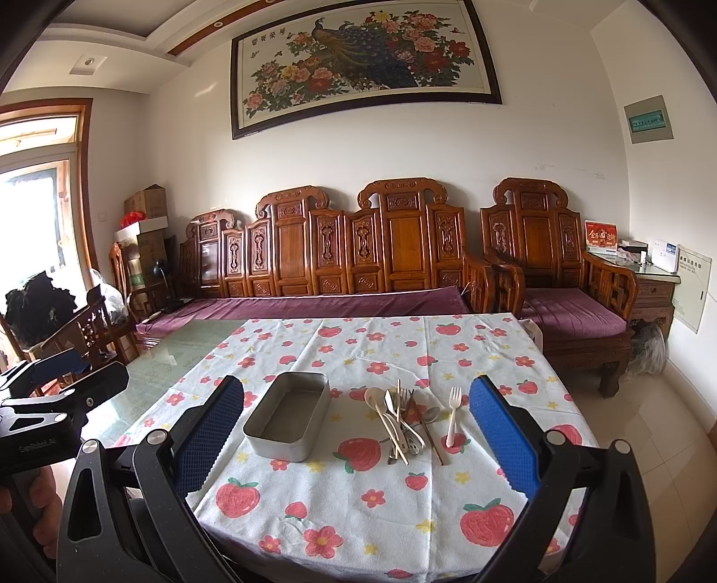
> What's the z-distance of the spot at (447, 220) from the camera in centimetres? Number only.
145.9
> the depth at the empty grey metal tin near (287, 415) in centimetres? Number only.
53.3
> Can you tell how far the pale plastic fork near (453, 415) is from the camera in centimetres? Number only.
47.9
